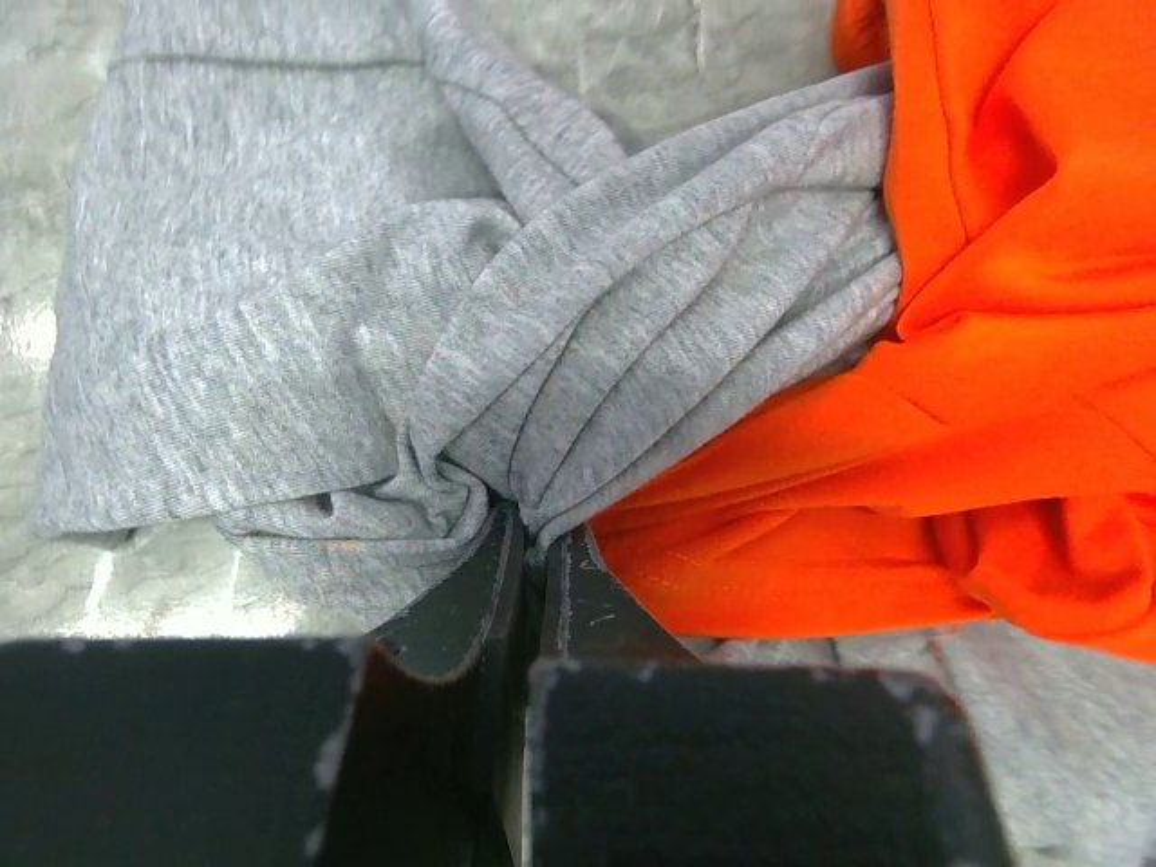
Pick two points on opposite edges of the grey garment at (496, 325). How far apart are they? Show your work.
Physical size ≈ 15.7 cm
Edges: (69, 258), (806, 375)
Apparent size = √((806 - 69)² + (375 - 258)²) = 746 px
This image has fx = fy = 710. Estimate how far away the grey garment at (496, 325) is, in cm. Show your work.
Depth = focal length · physical size / apparent size = 710 · 15.7 / 746 = 14.9 cm
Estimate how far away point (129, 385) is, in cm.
13.6
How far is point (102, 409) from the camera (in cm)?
13.7
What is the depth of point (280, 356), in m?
0.135
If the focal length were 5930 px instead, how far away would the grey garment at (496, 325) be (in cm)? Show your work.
Depth = focal length · physical size / apparent size = 5930 · 15.7 / 746 = 124.8 cm
